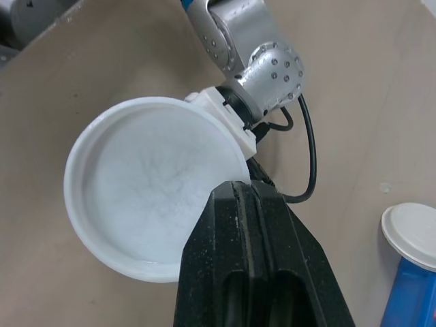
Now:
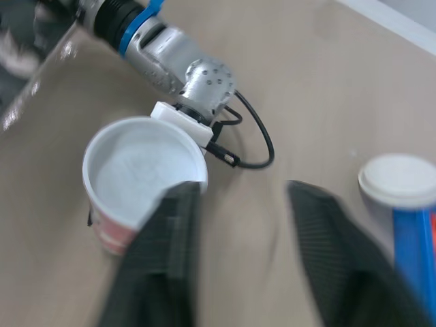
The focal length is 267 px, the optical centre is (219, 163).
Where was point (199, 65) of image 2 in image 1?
[270, 49]
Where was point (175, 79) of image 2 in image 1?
[236, 57]
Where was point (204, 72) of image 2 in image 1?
[273, 61]
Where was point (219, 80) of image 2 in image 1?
[287, 77]
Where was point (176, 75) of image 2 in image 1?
[239, 53]
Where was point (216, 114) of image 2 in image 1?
[267, 114]
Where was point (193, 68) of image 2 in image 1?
[262, 51]
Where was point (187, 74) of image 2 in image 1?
[252, 57]
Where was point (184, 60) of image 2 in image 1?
[255, 38]
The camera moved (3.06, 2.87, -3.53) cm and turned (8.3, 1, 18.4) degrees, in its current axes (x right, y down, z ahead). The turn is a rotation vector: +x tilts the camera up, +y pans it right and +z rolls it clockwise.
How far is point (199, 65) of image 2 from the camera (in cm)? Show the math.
In image 1: (270, 49)
Lens distortion: small
With the camera's turn undone = (270, 49) rotated by (-8.3, -1, -18.4) degrees = (232, 83)
Disparity in x = 232 - 199 = 33 px
Pixels from centre = 232 - 219 = 13 px
Depth = (focal length · move right - pixels from centre · move ahead) / disparity = (267 · 3.06 - 13 · (-3.53)) / 33 = (817.02 - (-45.89)) / 33 = 862.91 / 33 = 26.1 cm
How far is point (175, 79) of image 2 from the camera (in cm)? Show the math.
In image 1: (236, 57)
Lens distortion: small
With the camera's turn undone = (236, 57) rotated by (-8.3, -1, -18.4) degrees = (204, 100)
Disparity in x = 204 - 175 = 29 px
Pixels from centre = 204 - 219 = -15 px
Depth = (focal length · move right - pixels from centre · move ahead) / disparity = (267 · 3.06 - (-15) · (-3.53)) / 29 = (817.02 - 52.95) / 29 = 764.07 / 29 = 26.3 cm
